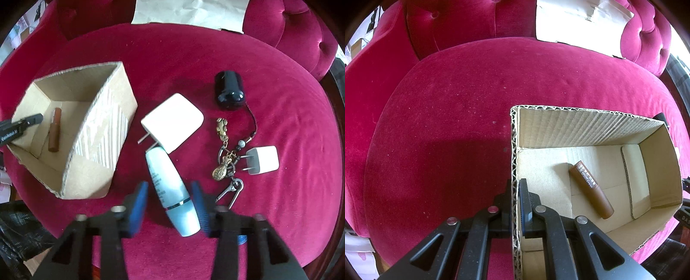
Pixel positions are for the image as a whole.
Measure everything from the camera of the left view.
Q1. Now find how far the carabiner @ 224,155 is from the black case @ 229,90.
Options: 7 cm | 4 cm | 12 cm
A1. 7 cm

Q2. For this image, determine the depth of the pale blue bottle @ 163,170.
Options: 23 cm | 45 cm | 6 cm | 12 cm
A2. 12 cm

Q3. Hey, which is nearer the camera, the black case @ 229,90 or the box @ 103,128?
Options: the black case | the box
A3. the box

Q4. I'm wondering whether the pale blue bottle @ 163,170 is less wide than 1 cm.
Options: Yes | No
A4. No

